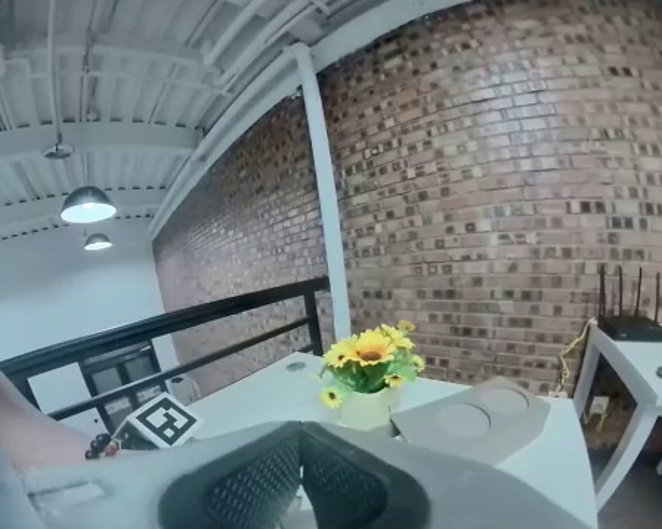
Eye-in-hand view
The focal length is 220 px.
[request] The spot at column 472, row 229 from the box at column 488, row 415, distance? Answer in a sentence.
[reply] Going straight from the spot at column 472, row 229 to the box at column 488, row 415 covers 0.88 m.
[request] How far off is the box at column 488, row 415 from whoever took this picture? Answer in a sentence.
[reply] The z-distance from the camera to the box at column 488, row 415 is 0.25 m.
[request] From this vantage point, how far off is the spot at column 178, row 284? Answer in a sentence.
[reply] The spot at column 178, row 284 appears at a camera distance of 3.42 m.
